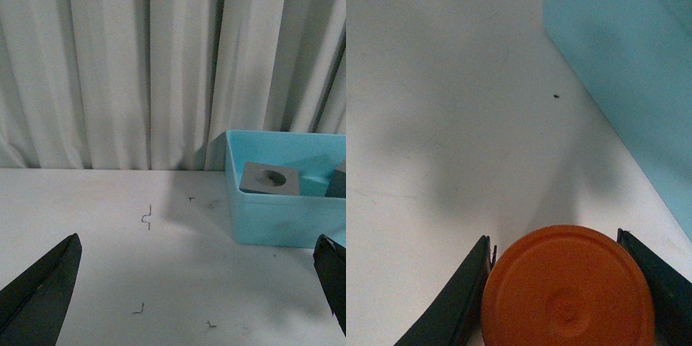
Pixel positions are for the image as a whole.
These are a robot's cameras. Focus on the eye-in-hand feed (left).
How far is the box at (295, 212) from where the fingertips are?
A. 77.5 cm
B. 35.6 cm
B. 35.6 cm

